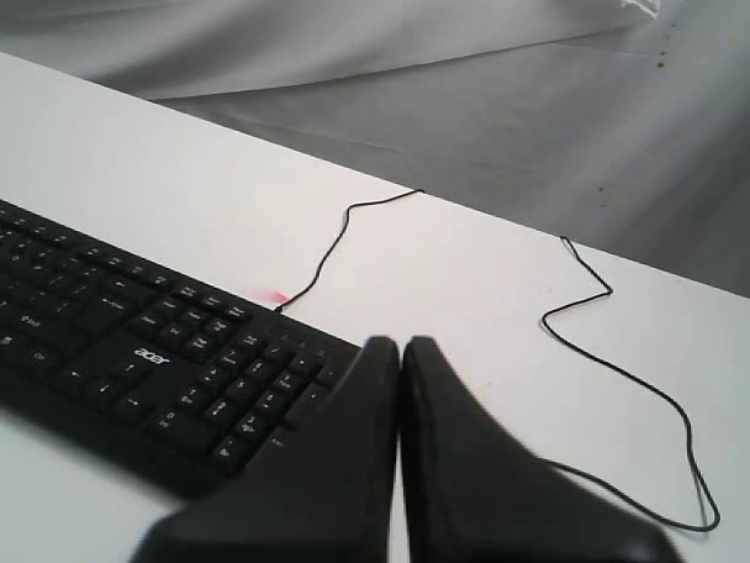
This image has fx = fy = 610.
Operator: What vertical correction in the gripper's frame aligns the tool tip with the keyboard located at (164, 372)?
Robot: 12.1 cm down.
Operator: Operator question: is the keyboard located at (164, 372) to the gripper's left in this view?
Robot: Yep.
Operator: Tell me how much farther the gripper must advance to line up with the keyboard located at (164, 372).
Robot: 20.7 cm.
